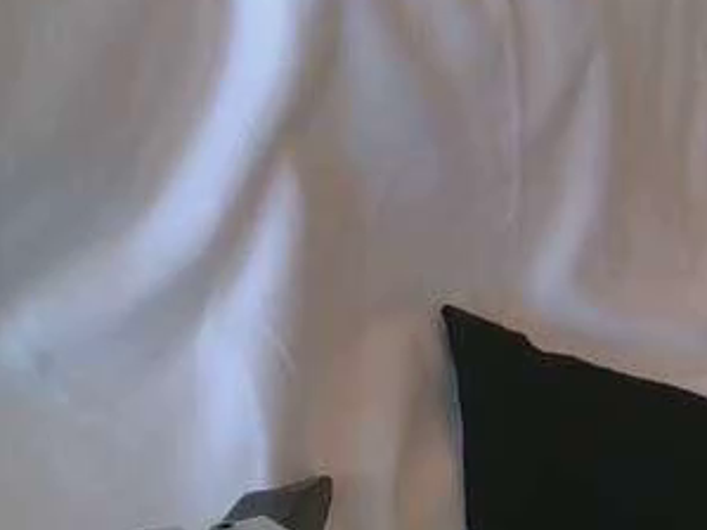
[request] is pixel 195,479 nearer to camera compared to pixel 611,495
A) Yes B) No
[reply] A
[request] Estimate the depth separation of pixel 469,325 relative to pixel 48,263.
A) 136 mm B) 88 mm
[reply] B
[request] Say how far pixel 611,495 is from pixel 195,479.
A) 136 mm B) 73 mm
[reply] A
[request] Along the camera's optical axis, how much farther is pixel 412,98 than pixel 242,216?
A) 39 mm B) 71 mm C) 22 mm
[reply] A
